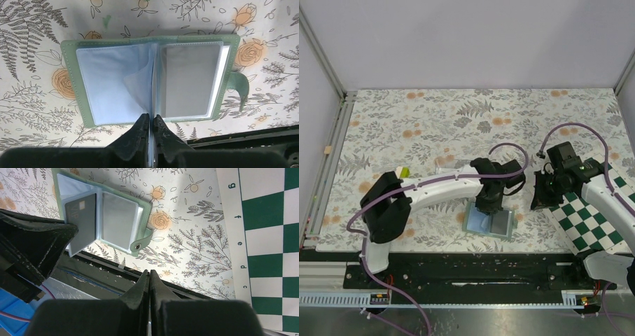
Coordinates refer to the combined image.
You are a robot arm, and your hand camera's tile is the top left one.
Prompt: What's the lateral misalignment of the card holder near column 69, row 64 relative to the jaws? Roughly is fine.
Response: 82 mm to the left

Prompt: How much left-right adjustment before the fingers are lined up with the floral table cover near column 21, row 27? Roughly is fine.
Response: 117 mm to the left

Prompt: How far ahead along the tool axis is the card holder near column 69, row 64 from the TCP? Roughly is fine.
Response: roughly 60 mm

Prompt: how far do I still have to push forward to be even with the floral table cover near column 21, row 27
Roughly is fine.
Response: roughly 71 mm

